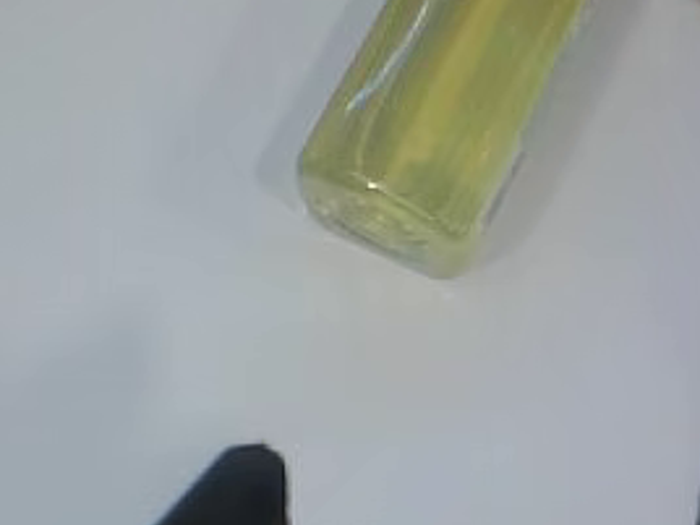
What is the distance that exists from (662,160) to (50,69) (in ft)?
0.714

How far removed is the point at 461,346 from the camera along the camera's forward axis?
42.7 cm

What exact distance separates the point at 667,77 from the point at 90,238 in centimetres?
20.9

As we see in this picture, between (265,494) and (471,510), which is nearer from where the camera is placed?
(265,494)

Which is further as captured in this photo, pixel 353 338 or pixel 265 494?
pixel 353 338

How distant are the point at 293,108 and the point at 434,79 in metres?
0.077

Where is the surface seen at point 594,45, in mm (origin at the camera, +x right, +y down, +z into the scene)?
(88, -78, 455)

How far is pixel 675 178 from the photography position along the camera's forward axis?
43.9 cm

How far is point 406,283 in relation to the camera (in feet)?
1.424

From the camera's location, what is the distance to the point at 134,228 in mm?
445

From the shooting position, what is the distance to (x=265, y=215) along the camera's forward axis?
444mm

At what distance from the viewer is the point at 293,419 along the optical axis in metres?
0.424

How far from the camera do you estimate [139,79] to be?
460 millimetres

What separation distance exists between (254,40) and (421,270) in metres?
0.106

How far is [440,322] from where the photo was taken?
1.410 ft

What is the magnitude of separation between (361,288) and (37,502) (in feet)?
0.398

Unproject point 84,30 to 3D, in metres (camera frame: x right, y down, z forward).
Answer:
(-0.094, -0.083, 0.467)

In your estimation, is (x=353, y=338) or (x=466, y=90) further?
(x=353, y=338)

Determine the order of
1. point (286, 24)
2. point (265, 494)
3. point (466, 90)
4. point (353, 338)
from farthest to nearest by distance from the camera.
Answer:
1. point (286, 24)
2. point (353, 338)
3. point (466, 90)
4. point (265, 494)

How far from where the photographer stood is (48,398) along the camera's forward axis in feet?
1.412

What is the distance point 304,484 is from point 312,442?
0.013m

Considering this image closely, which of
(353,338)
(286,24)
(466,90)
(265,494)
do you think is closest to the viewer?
(265,494)

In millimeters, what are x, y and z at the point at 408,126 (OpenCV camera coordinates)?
(18, -41, 388)
